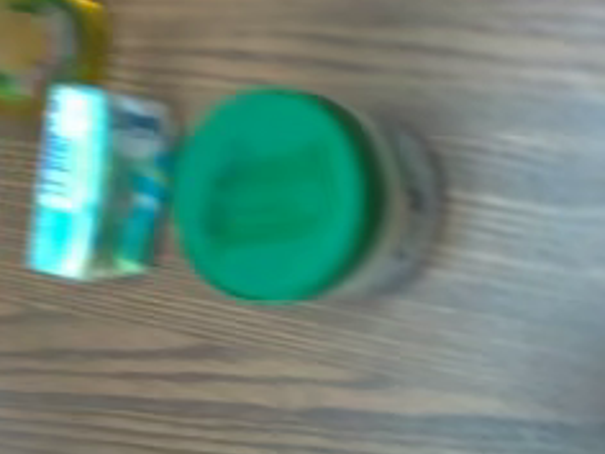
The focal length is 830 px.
Filling the blank in 'the teal wipes packet at (108, 129) is to the ___ of the green cap at (278, 196)', which word makes it false, left or right?
=> right
If you reflected this image in a mirror held along its side edge, would the reflection show the green cap at (278, 196) to the right or left of the teal wipes packet at (108, 129)?
=> left
